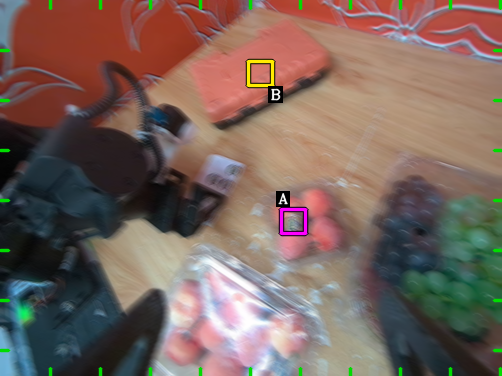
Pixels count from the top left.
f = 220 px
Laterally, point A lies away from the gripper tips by 2.6 centimeters to the right.
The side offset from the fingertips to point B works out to 2.8 centimeters to the left.
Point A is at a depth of 29.4 centimeters.
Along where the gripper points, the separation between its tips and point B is 42.1 centimeters.
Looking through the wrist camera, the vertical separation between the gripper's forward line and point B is 5.8 centimeters up.
